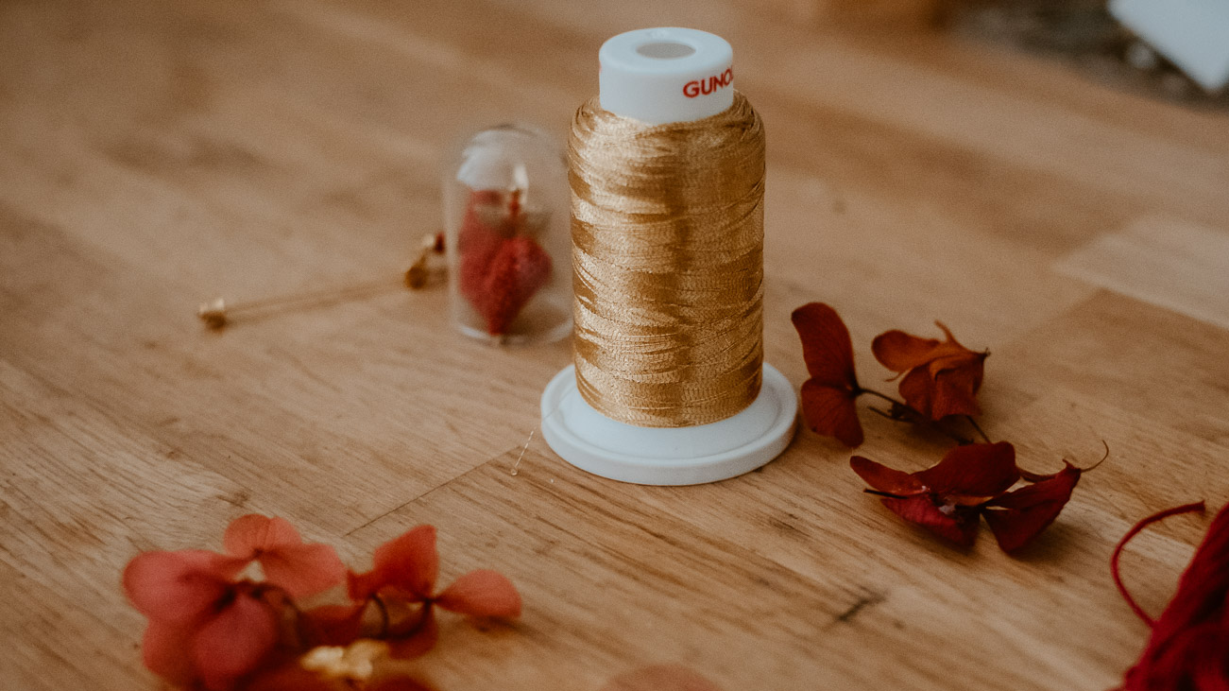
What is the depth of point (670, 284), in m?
0.469
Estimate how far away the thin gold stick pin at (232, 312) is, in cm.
54.5
